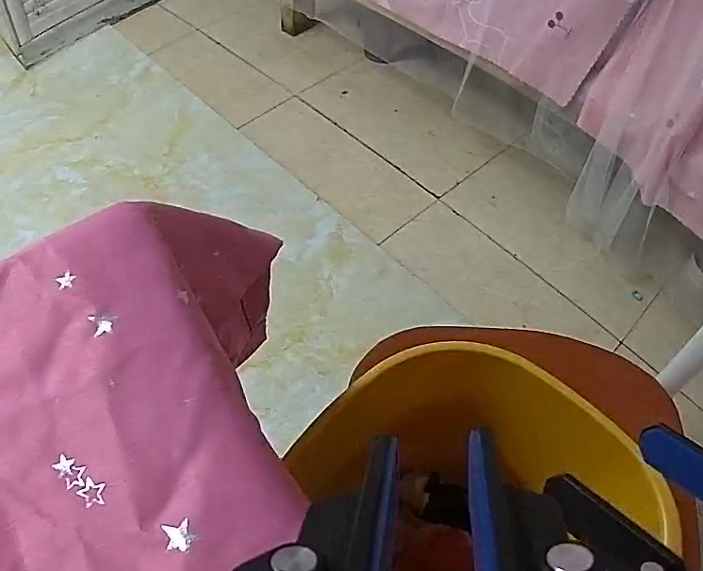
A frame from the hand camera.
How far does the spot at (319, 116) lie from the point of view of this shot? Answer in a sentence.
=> It's about 1411mm away.
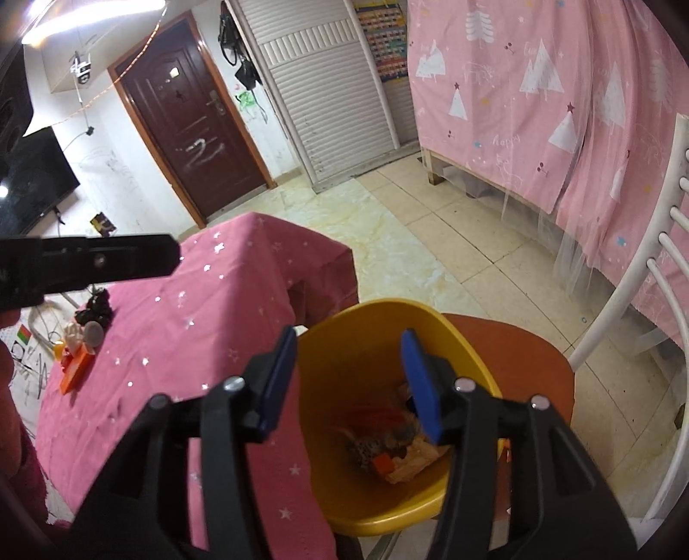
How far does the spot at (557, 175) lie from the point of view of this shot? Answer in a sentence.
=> It's about 667mm away.
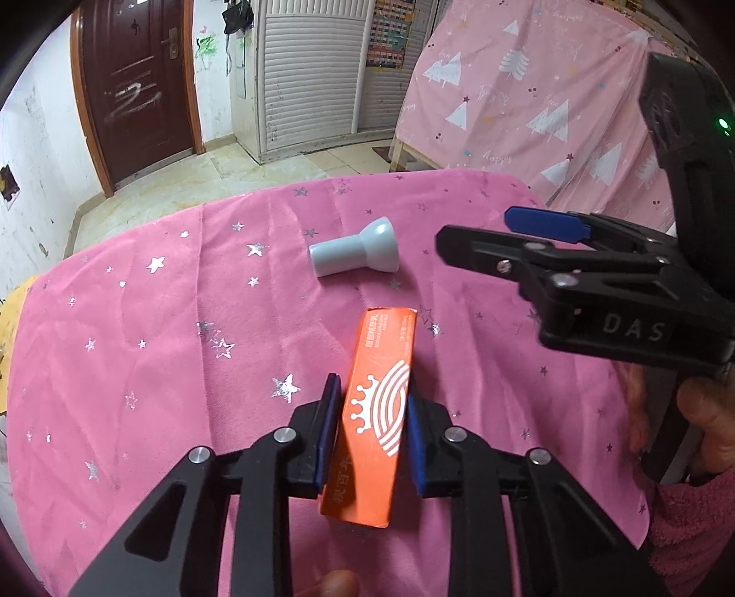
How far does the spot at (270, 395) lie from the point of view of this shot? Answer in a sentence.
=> It's about 121mm away.
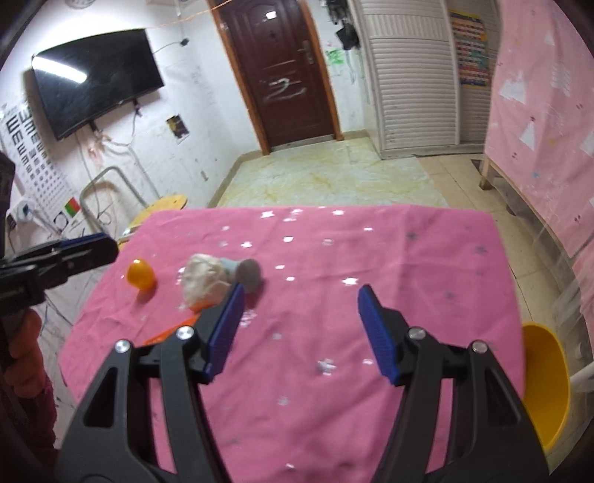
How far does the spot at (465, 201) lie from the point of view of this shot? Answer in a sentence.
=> It's about 1210mm away.
